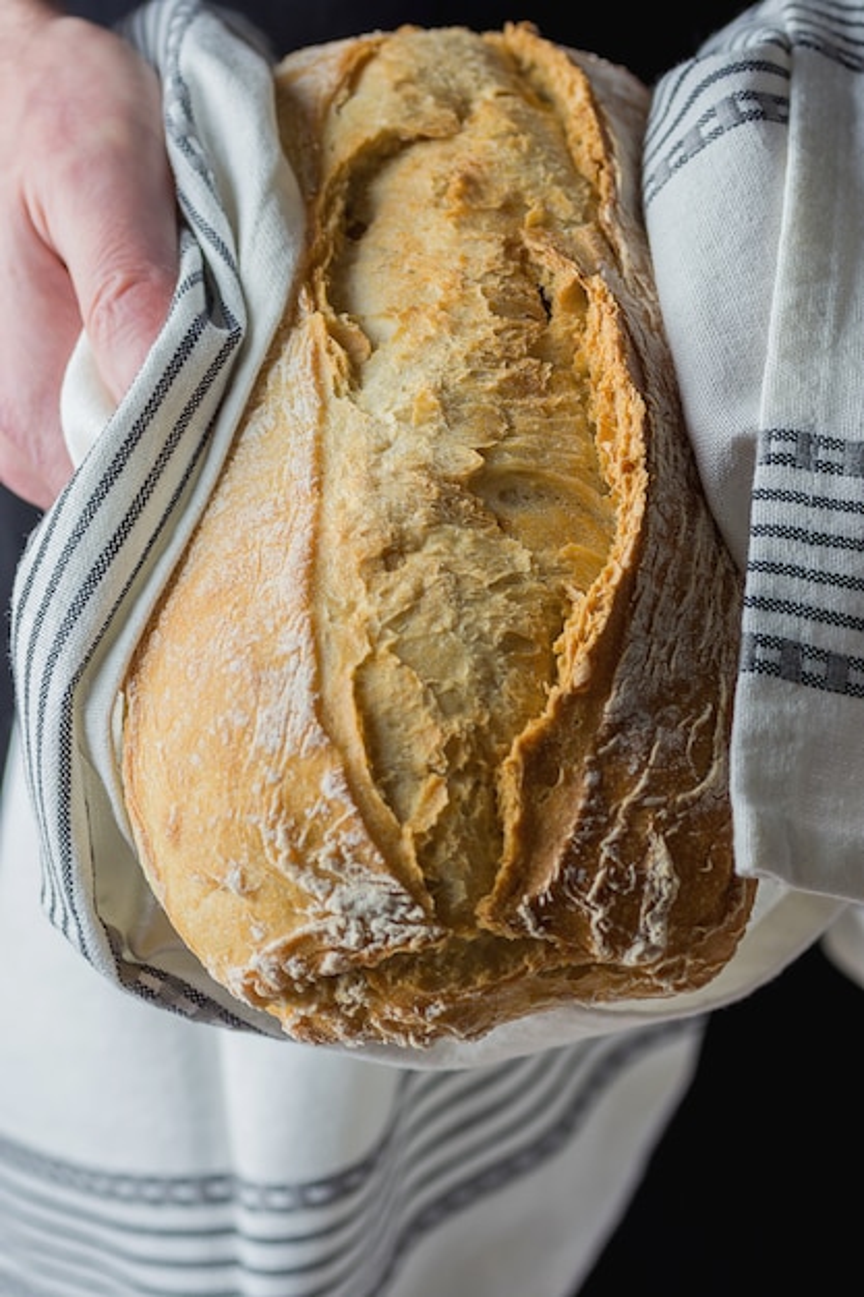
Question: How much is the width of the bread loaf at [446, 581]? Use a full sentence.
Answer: Edge to edge, the bread loaf at [446, 581] spans 12.7 cm.

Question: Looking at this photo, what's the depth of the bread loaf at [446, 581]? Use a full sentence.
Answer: In this image, the depth of the bread loaf at [446, 581] is roughly 50.8 cm.

